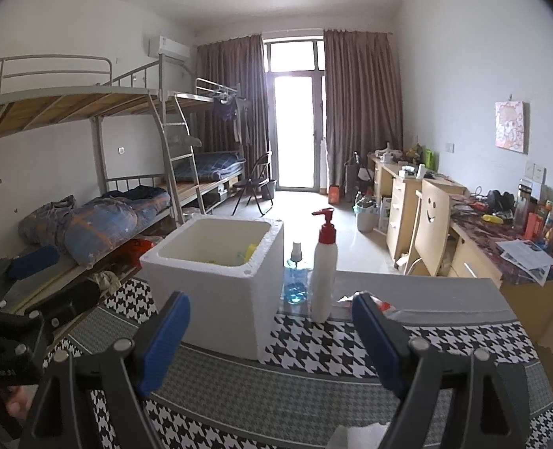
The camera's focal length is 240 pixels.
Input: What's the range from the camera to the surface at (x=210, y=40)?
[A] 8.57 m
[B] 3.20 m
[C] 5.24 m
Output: B
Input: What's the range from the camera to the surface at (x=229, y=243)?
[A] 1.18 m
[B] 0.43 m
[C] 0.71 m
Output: B
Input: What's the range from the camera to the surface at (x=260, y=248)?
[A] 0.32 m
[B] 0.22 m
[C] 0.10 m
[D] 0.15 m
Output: A
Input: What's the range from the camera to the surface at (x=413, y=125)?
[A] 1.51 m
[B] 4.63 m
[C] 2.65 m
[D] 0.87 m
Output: C
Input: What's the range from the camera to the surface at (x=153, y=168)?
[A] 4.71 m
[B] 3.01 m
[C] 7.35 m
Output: B
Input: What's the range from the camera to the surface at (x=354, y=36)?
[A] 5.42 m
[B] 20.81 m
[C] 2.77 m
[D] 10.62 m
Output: C
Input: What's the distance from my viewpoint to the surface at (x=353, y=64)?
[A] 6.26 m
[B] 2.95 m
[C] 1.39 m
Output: B
